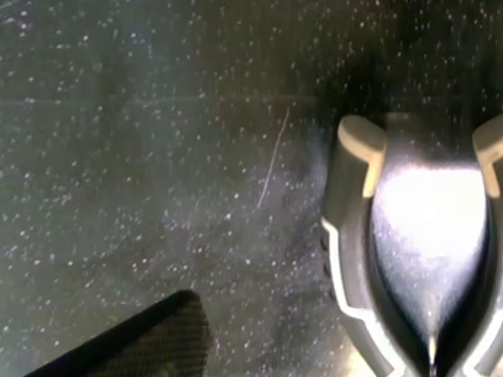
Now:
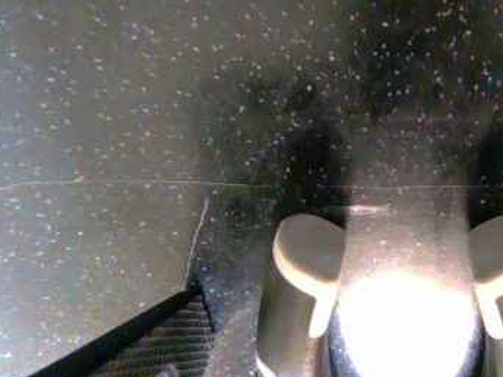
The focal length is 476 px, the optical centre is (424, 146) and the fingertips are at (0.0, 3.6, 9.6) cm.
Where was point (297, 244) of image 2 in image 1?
[354, 127]
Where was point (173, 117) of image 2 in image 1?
[269, 48]
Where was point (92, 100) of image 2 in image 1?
[216, 36]
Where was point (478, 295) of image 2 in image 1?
[480, 161]
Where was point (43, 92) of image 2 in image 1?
[184, 32]
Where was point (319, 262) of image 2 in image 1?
[370, 138]
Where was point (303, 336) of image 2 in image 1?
[358, 197]
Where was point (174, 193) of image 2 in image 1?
[266, 105]
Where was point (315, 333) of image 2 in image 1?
[366, 194]
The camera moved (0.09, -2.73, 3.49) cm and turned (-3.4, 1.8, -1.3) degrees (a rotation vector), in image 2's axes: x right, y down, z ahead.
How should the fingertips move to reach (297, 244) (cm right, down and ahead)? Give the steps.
Match in image 1: (354, 127)
Lens distortion: small
Corrected for the turn = (354, 127) rotated by (3.4, -1.8, 1.3) degrees = (339, 97)
Disparity in y = 97 - 244 = -147 px
Pixels from centre = 97 - 146 = -49 px
Depth = (focal length * move down - pixels from centre * move ahead) / disparity = (476 * (-2.73) - (-49) * 3.49) / (-147) = (-1299.48 - (-171.01)) / (-147) = -1128.47 / (-147) = 7.7 cm
Right of the camera = (x - centre x) * depth / focal length = (297 - 424) * 7.7 / 476 = -2.1 cm
Down from the camera = (y - centre y) * depth / focal length = (244 - 146) * 7.7 / 476 = 1.6 cm
Offset = (right, down, depth) - fingertips = (-2.1, 1.6, 7.7) - (0.0, 3.6, 9.6) = (-2.1, -2.0, -1.9) cm
Between the fingers? no
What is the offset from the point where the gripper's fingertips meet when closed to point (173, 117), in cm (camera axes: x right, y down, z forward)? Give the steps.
Match in image 1: (269, 48)
Lens distortion: small
Corrected for the turn = (269, 48) rotated by (3.4, -1.8, 1.3) degrees = (253, 13)
Disparity in y = 13 - 117 = -104 px
Pixels from centre = 13 - 146 = -133 px
Depth = (focal length * move down - pixels from centre * move ahead) / disparity = (476 * (-2.73) - (-133) * 3.49) / (-104) = (-1299.48 - (-464.17)) / (-104) = -835.31 / (-104) = 8.0 cm
Right of the camera = (x - centre x) * depth / focal length = (173 - 424) * 8.0 / 476 = -4.2 cm
Down from the camera = (y - centre y) * depth / focal length = (117 - 146) * 8.0 / 476 = -0.5 cm
Offset = (right, down, depth) - fingertips = (-4.2, -0.5, 8.0) - (0.0, 3.6, 9.6) = (-4.2, -4.1, -1.6) cm
Between the fingers? no
